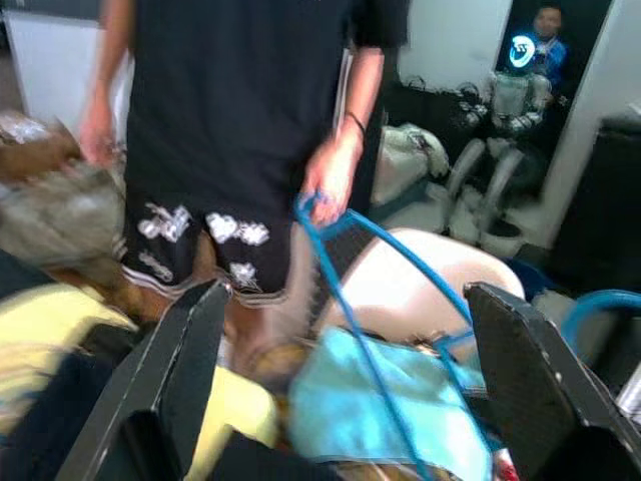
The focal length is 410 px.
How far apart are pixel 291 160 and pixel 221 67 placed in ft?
0.67

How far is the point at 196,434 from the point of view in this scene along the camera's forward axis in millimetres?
85

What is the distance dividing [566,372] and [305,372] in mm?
585

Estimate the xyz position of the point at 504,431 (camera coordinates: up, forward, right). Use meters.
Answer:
(-0.043, 0.090, 0.040)

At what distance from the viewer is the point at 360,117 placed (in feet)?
2.54

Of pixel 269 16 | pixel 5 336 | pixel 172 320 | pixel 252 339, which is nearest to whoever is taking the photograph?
pixel 172 320

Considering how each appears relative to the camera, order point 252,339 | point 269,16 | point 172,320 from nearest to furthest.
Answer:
point 172,320 → point 269,16 → point 252,339

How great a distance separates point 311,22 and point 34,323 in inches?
23.42

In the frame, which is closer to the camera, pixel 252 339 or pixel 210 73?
pixel 210 73

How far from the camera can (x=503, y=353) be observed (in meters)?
0.09

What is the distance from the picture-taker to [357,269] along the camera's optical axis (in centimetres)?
76.9

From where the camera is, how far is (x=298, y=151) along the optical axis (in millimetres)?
773

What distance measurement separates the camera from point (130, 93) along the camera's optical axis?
72.4 centimetres

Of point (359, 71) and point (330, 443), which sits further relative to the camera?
point (359, 71)

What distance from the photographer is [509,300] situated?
95 mm

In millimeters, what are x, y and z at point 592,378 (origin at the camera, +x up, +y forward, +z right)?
(-25, 73, 48)

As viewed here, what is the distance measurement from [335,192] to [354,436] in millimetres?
403

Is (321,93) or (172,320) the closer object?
(172,320)

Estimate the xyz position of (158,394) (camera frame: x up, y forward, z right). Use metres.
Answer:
(-0.027, 0.070, -0.028)

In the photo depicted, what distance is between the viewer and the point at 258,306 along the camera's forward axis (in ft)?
3.07

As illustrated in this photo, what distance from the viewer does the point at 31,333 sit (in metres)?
0.47

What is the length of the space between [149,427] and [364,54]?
0.80 m

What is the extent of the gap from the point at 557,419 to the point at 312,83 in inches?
28.15
